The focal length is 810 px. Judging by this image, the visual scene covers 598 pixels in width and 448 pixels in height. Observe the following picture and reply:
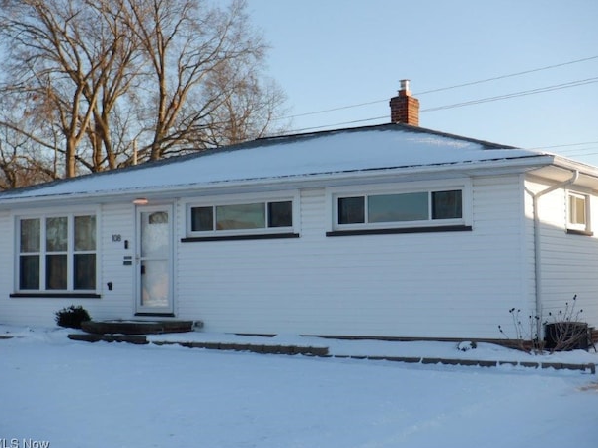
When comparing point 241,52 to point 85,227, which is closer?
point 85,227

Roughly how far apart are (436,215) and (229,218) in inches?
151

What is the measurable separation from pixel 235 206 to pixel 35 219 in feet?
16.3

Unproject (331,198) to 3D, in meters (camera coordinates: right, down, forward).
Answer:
(0.53, -0.41, 13.34)

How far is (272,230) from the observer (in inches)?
546

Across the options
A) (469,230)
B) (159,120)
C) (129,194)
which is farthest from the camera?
(159,120)

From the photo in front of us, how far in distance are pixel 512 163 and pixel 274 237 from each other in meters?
4.31

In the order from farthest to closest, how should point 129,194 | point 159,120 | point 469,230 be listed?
1. point 159,120
2. point 129,194
3. point 469,230

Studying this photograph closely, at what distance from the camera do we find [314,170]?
13.3 metres

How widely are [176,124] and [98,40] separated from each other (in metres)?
5.14

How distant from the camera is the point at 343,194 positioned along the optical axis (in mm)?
13268

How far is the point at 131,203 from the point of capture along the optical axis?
50.7 ft

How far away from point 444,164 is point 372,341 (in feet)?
9.84

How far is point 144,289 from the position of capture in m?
15.3

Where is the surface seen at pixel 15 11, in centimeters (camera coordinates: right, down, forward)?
(-1177, -882, 3376)

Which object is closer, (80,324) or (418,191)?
(418,191)

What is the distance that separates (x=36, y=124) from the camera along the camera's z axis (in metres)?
34.2

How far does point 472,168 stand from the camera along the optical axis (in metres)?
11.8

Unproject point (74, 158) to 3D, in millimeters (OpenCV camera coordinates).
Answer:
(-9614, -2811, 34862)

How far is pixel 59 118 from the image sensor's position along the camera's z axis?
117ft

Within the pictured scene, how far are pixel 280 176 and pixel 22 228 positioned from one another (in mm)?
6714

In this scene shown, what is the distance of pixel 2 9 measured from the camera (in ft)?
110
